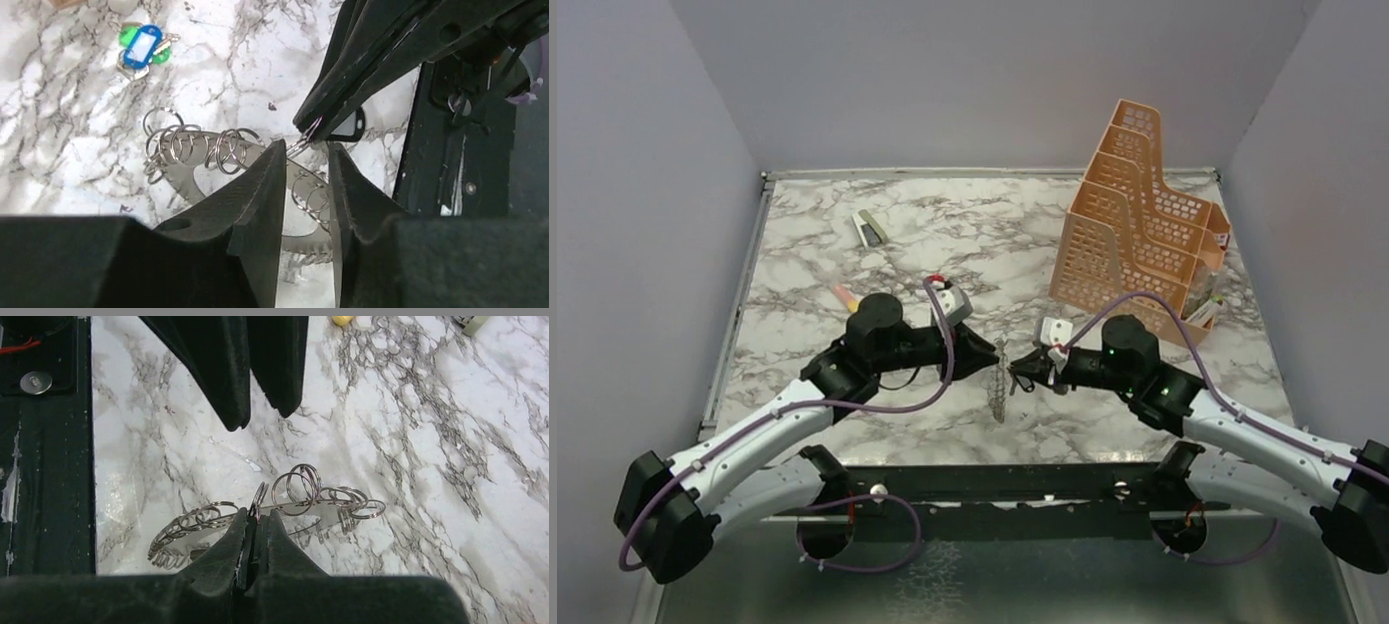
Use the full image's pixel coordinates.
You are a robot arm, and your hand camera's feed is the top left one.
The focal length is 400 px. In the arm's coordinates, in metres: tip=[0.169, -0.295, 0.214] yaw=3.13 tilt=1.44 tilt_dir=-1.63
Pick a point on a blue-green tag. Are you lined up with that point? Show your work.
Blue-green tag: pixel (142, 47)
Spot straight below the gripper: (241, 252)
Error right in the picture ≈ -0.110 m
Error up in the picture ≈ 0.169 m
Picture right, in the arm's axes = (cos(yaw), sin(yaw)) = (cos(3.13), sin(3.13)) = (-1.000, 0.012)
Picture up, in the arm's axes = (-sin(yaw), cos(yaw)) = (-0.012, -1.000)
Move = error right × picture right + error up × picture up = -0.110 × (-1.000, 0.012) + 0.169 × (-0.012, -1.000) = (0.108, -0.170) m
Target = tip + move = (0.169, -0.295) + (0.108, -0.170) = (0.277, -0.465) m
Length of the move = √(0.108² + (-0.170)²) = 0.201 m
Lined up (within 0.02 m)? 0.201 ≥ 0.02, so no
